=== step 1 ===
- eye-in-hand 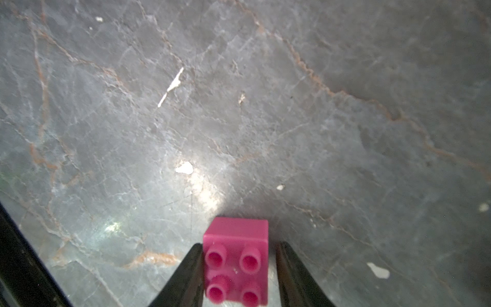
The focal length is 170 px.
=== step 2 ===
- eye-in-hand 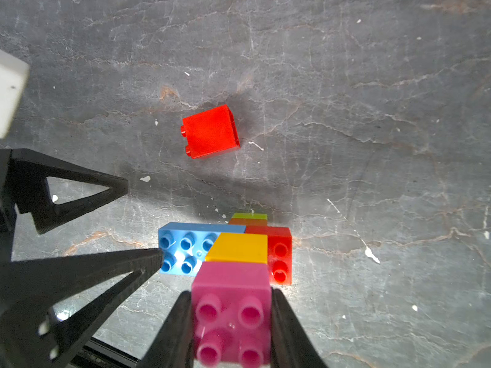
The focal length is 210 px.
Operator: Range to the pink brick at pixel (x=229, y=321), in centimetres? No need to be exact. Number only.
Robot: 8
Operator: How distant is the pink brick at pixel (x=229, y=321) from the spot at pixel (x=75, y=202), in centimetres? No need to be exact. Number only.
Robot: 18
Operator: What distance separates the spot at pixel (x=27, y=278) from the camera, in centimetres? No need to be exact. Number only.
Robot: 8
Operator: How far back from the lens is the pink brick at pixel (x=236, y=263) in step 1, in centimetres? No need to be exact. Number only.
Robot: 8
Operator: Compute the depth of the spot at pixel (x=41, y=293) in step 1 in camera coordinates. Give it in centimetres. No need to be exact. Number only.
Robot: 13
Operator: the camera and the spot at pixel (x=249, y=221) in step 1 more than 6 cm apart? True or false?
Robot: true
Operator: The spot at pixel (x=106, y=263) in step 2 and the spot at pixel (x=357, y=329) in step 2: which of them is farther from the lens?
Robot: spot at pixel (x=357, y=329) in step 2
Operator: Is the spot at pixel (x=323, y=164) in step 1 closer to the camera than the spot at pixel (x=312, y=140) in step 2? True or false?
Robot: true
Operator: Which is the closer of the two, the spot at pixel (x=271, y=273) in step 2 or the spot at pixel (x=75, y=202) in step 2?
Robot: spot at pixel (x=271, y=273) in step 2
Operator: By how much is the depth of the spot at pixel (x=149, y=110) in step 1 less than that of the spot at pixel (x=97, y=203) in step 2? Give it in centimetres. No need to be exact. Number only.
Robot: 8
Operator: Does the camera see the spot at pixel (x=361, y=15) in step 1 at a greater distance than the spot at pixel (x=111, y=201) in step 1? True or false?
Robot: false
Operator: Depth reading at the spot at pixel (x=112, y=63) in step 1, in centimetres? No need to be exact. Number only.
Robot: 10
